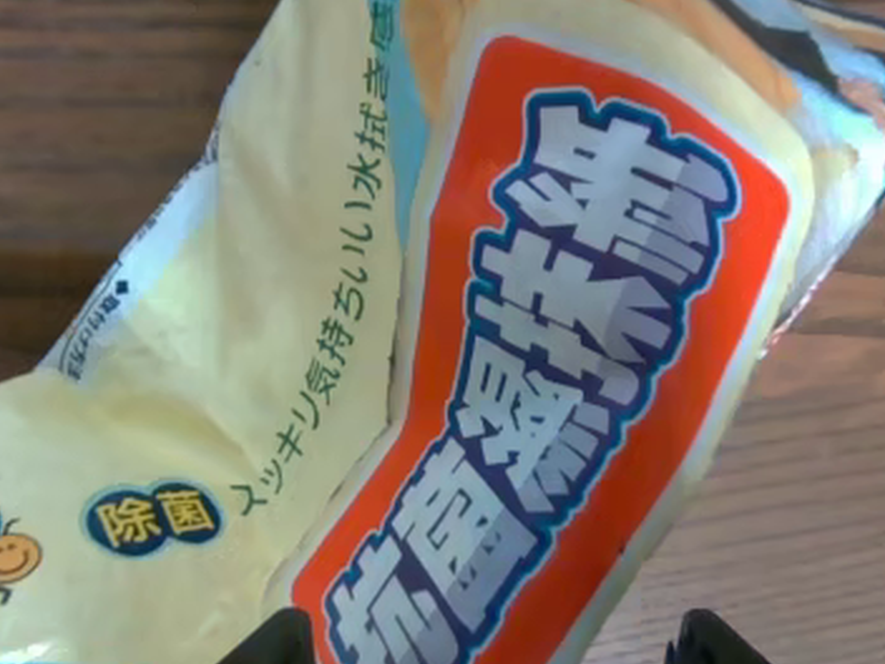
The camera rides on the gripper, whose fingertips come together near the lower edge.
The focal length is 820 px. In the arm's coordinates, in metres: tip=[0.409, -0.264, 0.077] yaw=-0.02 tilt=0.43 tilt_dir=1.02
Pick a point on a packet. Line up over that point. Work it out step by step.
Packet: at (566, 144)
Going straight down, the gripper lands at: (478, 660)
Offset right in the picture ≈ 0.009 m
Offset up in the picture ≈ 0.059 m
Picture right, in the arm's axes = (cos(yaw), sin(yaw)) = (cos(-0.02), sin(-0.02)) = (1.000, -0.020)
Picture up, in the arm's axes = (-sin(yaw), cos(yaw)) = (0.020, 1.000)
Move = offset right × picture right + offset up × picture up = 0.009 × (1.000, -0.020) + 0.059 × (0.020, 1.000) = (0.010, 0.059) m
New position = tip + move = (0.409, -0.264) + (0.010, 0.059) = (0.419, -0.205) m
Distance to move = √(0.010² + 0.059²) = 0.060 m
Lined up before moving (within 0.02 m)? 0.060 ≥ 0.02, so no
